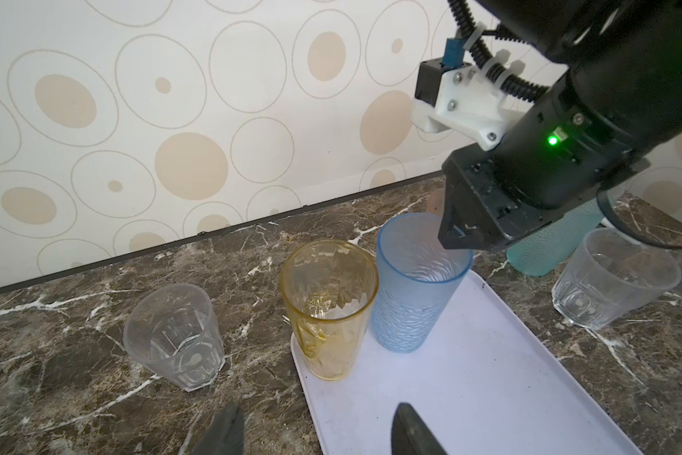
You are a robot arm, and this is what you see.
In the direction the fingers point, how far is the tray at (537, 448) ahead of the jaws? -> 113 millimetres more.
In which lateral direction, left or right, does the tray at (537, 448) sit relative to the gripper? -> Right.
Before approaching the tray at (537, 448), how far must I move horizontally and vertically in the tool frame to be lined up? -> Shift 213 millimetres right and 196 millimetres down.
